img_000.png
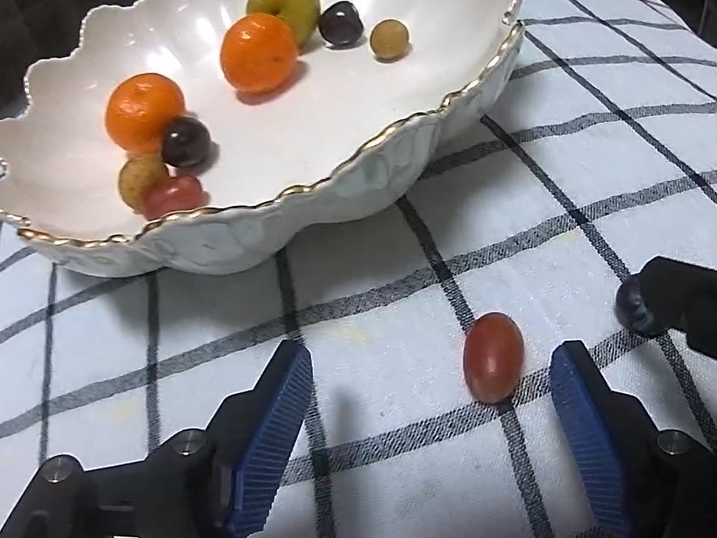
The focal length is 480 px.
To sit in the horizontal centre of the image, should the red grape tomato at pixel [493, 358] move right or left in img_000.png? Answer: Left
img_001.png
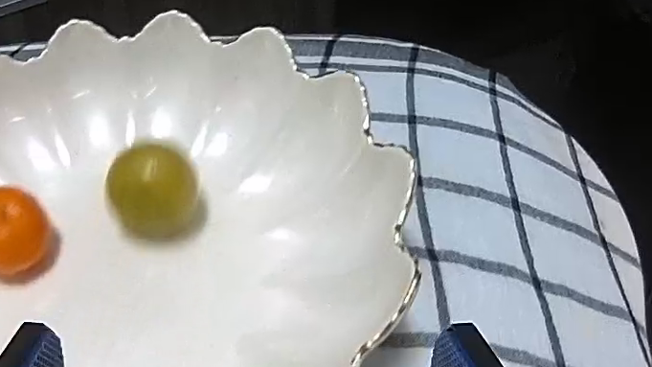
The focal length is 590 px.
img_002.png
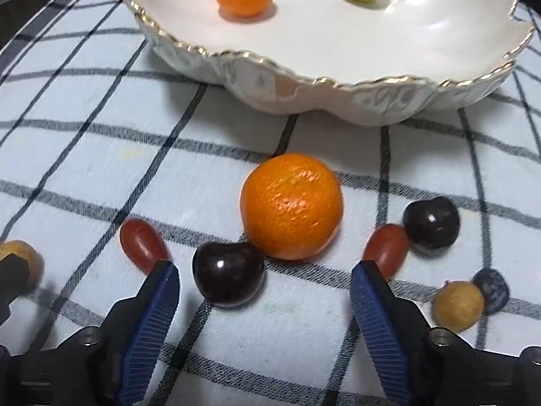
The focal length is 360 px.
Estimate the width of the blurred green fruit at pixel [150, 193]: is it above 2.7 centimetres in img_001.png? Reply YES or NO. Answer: YES
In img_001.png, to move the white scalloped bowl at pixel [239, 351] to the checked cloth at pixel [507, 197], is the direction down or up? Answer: Up
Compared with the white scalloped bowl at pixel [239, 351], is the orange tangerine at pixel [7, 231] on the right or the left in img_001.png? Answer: Left
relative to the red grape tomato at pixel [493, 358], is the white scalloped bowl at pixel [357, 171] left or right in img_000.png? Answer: Left
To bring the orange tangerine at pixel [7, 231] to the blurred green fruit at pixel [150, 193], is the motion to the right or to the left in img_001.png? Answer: Right
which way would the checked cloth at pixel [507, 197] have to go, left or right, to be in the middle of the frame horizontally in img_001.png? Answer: Left
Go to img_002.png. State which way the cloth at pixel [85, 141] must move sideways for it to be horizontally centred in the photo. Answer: Right
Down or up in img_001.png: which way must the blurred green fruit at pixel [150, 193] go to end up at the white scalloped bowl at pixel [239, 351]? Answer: Down
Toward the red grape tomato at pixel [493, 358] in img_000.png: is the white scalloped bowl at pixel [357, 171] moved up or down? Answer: Down
